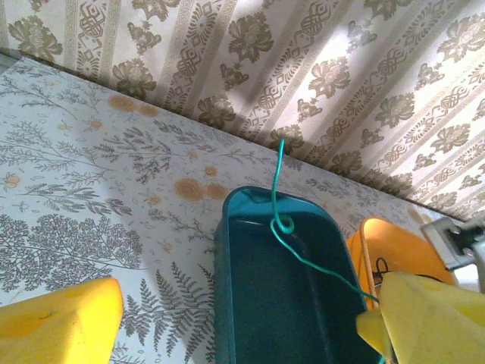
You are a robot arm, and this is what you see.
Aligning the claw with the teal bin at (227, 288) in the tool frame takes 1.8 centimeters to the left and 12.7 centimeters down.
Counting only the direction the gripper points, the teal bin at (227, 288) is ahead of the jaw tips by 12.5 centimeters.
